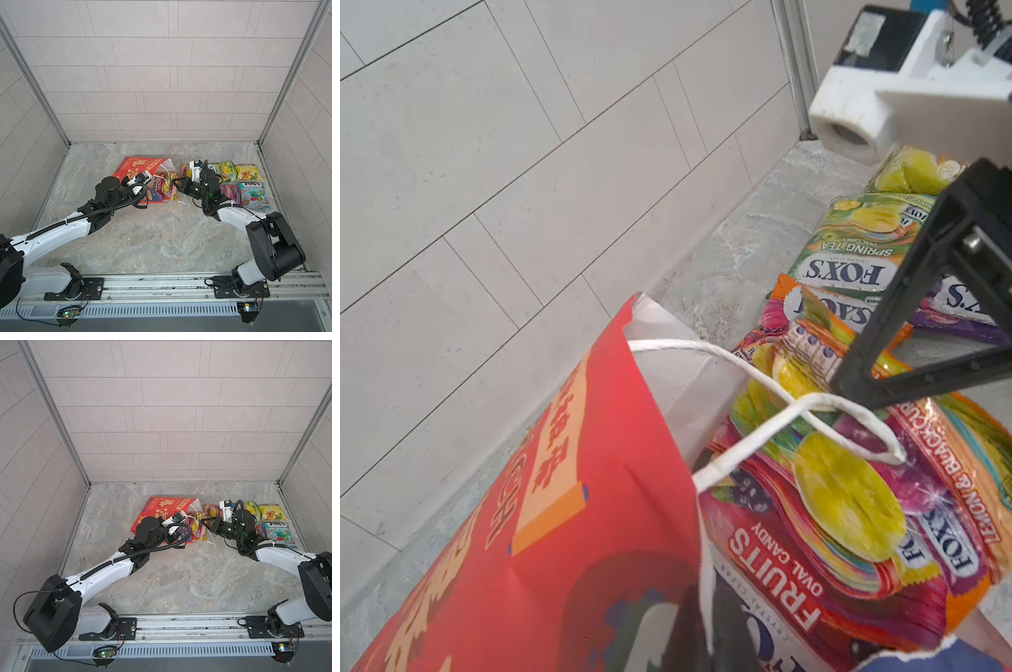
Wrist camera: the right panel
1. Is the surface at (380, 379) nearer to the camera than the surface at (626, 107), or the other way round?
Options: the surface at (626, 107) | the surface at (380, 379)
the surface at (380, 379)
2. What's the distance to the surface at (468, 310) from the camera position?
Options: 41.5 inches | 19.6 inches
19.6 inches
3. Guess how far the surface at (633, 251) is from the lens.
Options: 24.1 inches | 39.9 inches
24.1 inches
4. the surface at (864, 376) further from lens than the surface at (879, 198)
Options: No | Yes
No
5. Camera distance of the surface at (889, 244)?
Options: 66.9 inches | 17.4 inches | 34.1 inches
17.4 inches
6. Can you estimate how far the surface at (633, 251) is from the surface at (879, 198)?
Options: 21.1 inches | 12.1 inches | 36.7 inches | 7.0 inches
12.1 inches
